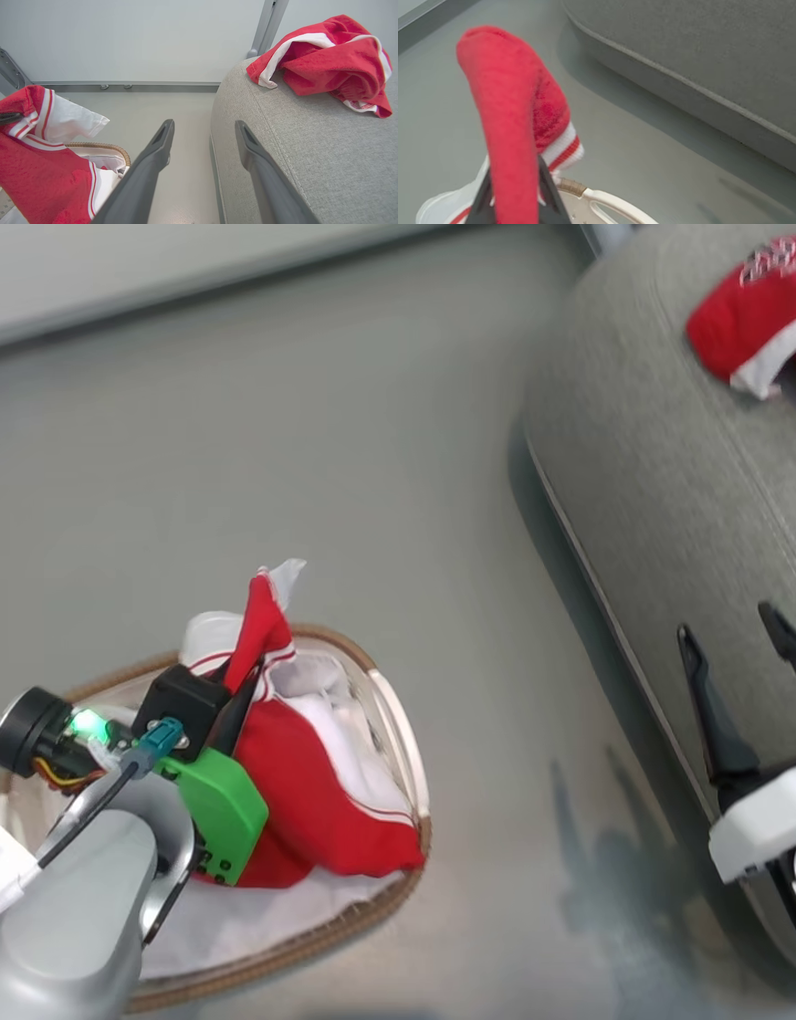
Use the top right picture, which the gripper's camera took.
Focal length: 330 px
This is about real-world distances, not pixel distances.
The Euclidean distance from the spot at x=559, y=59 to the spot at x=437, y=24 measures 25.2 cm.
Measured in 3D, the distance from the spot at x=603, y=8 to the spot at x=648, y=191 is 24.4 cm.
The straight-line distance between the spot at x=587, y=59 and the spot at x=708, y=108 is 22.4 cm.
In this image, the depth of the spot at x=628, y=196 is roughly 45.9 cm.
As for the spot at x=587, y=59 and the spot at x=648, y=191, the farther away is the spot at x=587, y=59.
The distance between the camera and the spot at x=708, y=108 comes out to 45.7 cm.
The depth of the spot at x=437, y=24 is 60.1 cm.
